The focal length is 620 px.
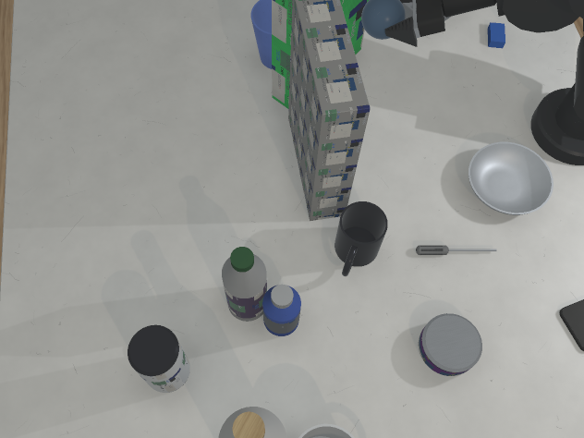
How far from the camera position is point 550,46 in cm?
116.8

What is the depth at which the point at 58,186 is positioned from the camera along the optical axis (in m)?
1.012

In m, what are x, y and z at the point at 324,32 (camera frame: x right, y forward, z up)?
(0.042, 0.789, 0.238)

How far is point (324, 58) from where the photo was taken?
0.771m

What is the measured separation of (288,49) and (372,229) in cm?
31.0

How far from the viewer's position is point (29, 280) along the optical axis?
939 millimetres

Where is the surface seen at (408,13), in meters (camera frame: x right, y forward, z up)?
(0.215, 1.144, 0.379)

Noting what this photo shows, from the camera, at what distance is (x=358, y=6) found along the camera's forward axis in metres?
1.023

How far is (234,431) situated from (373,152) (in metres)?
0.611

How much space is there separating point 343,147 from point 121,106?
475 millimetres

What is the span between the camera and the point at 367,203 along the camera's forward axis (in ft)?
3.003

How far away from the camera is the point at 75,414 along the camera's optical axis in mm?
854

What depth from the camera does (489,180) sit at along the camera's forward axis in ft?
3.389

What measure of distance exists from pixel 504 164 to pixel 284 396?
533mm

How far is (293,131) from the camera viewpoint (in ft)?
3.407

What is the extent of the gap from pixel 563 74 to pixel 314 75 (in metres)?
0.608

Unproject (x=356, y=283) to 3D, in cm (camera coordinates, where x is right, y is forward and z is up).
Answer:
(9.9, 95.2, -9.9)
